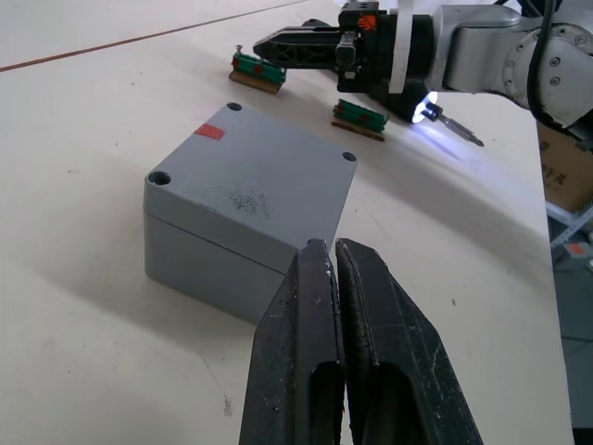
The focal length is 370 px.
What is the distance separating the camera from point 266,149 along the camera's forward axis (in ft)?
0.544

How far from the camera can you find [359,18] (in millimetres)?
264

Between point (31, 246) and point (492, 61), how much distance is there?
31.1cm

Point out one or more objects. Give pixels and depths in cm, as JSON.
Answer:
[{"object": "lid", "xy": [259, 166], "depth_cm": 15.5}]

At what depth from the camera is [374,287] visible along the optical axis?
0.235 feet

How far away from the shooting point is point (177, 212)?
134 millimetres

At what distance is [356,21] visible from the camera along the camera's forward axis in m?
0.265

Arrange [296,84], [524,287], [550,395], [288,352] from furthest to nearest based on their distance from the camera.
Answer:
[296,84]
[524,287]
[550,395]
[288,352]

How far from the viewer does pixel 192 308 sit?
0.519 ft

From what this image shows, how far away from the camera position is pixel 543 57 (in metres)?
0.243

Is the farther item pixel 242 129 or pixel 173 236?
pixel 242 129

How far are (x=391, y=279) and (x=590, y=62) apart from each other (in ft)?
0.837

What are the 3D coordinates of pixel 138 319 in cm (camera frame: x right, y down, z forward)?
(-6.4, 4.0, 14.7)

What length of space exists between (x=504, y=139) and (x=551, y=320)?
271 millimetres

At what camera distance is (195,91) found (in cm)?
28.1

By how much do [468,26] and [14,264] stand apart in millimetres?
311

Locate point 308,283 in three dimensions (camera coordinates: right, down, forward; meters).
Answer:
(0.002, 0.013, 0.073)
